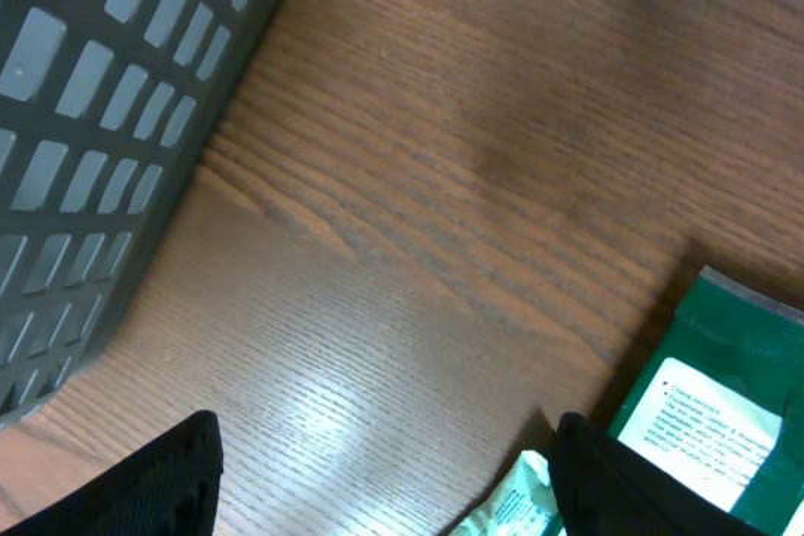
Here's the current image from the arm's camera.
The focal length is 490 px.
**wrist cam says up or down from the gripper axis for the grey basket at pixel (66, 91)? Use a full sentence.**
For pointing at the grey basket, the required shift in the wrist image is up.

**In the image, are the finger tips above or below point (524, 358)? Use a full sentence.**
The finger tips appear below point (524, 358) in the image.

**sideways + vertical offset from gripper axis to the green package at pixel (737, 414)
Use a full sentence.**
Aligning the claw with the green package at pixel (737, 414) in the gripper frame takes 15 cm to the right and 8 cm down.

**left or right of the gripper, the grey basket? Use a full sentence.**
The lateral correction needed for the grey basket is to the left.

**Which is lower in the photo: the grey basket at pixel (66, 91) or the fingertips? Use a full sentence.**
In the photo, the fingertips appear lower than the grey basket at pixel (66, 91).

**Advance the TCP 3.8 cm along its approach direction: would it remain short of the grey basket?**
Yep.

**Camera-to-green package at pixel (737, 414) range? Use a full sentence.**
The range from the camera to the green package at pixel (737, 414) is 21 cm.

